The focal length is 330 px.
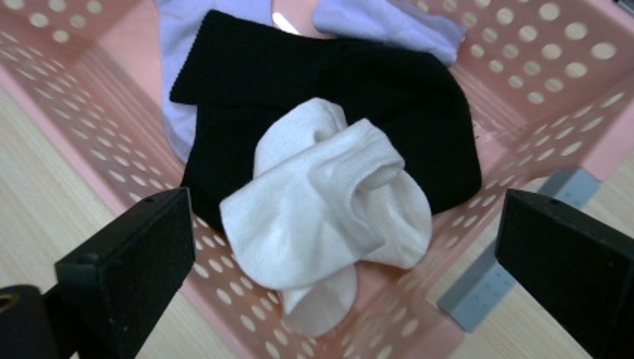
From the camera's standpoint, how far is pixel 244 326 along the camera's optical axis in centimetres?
13.1

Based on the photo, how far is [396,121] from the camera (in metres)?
0.206

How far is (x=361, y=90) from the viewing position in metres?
0.199

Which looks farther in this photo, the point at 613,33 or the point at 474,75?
the point at 474,75

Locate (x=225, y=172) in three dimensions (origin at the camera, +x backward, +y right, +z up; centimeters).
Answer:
(-18.5, -5.2, 0.4)

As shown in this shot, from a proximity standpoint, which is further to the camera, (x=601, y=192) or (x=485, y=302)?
(x=601, y=192)

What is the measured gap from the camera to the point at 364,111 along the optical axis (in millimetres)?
200

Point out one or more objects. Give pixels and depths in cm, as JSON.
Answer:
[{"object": "bundled white cotton socks", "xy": [334, 202], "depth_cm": 14.7}, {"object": "black knitted garment", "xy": [314, 83], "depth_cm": 19.2}]

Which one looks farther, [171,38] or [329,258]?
[171,38]

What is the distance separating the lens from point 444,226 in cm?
19.5

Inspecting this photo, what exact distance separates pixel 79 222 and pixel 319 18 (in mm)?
211

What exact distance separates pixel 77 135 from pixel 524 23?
0.741 ft

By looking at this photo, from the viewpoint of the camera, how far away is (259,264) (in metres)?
0.148

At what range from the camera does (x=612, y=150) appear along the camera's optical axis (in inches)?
5.00

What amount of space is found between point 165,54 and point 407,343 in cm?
23.0

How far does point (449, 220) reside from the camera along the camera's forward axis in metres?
0.196

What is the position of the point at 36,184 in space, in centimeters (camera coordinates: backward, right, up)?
(-22.5, -19.5, -0.4)

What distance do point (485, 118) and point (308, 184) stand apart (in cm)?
13.4
